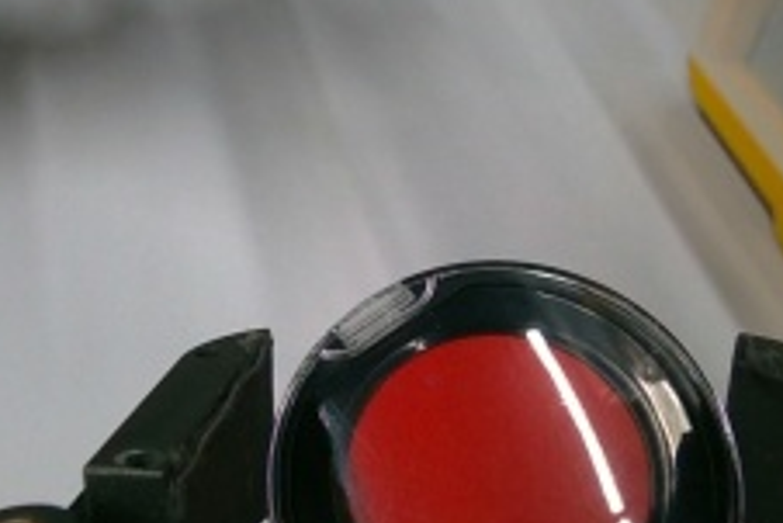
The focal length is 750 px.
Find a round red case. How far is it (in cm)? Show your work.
Pixel: (507, 490)
Edges: (271, 493), (739, 493)
Size in the image = 739 - 271 = 468 px
Real size ≈ 5.0 cm
Depth = focal length × real size / size in the image = 750 × 5.0 / 468 = 8.0 cm
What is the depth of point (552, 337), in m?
0.088
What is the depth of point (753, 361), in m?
0.091
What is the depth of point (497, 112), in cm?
29.5
